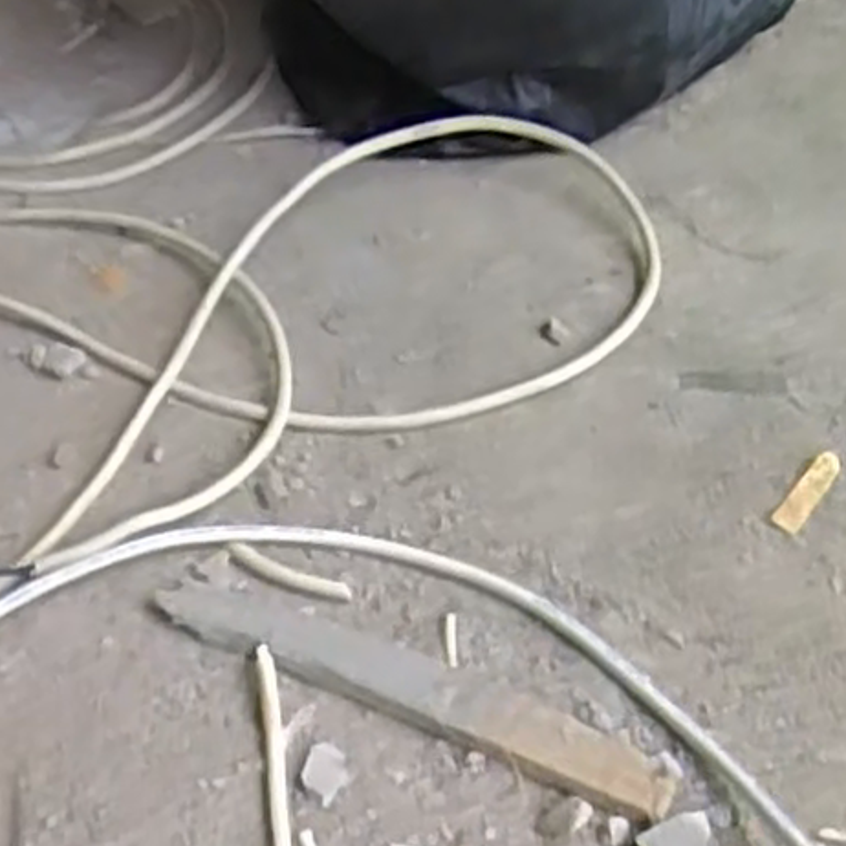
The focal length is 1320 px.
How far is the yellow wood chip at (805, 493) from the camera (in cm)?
71.8
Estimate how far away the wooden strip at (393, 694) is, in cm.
63.5
